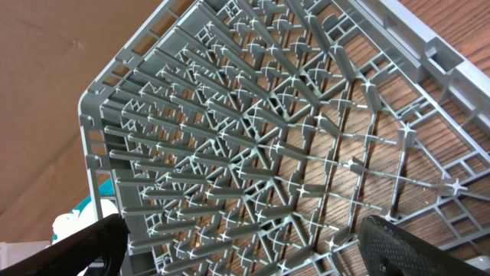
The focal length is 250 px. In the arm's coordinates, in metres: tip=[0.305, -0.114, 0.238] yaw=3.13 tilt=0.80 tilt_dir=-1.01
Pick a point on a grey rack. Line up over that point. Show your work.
Grey rack: pixel (181, 148)
Spot straight below the gripper: (341, 204)
Gap right in the picture ≈ -0.226 m
Gap up in the picture ≈ 0.080 m
Picture right, in the arm's axes = (cos(yaw), sin(yaw)) = (cos(3.13), sin(3.13)) = (-1.000, 0.012)
Picture up, in the arm's axes = (-sin(yaw), cos(yaw)) = (-0.012, -1.000)
Move = gap right × picture right + gap up × picture up = -0.226 × (-1.000, 0.012) + 0.080 × (-0.012, -1.000) = (0.225, -0.083) m
New position = tip + move = (0.305, -0.114) + (0.225, -0.083) = (0.530, -0.197) m
Distance to move = √(0.225² + (-0.083)²) = 0.240 m
Lined up before the move (within 0.02 m)? 0.240 ≥ 0.02, so no
